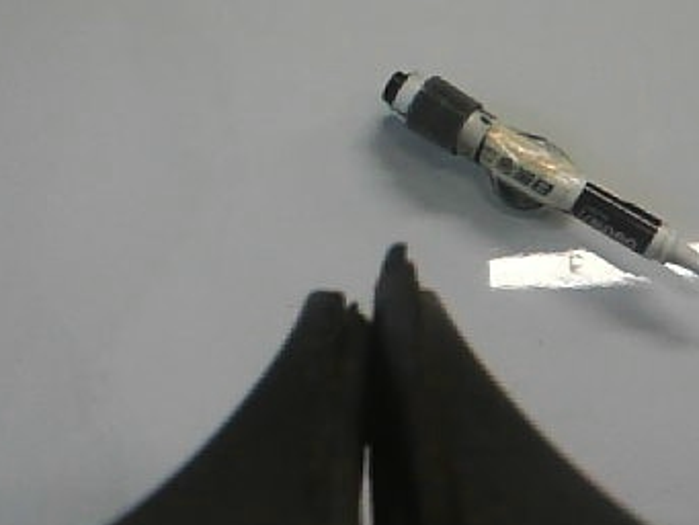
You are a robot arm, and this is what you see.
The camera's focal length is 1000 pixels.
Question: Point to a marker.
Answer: (550, 177)

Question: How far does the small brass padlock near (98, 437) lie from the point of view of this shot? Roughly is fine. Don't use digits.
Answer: Not in this picture

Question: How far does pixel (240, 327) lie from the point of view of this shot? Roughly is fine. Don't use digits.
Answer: Thirty-eight centimetres

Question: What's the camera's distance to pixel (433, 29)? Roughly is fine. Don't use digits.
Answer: Thirty-nine centimetres

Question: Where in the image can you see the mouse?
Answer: No mouse in view

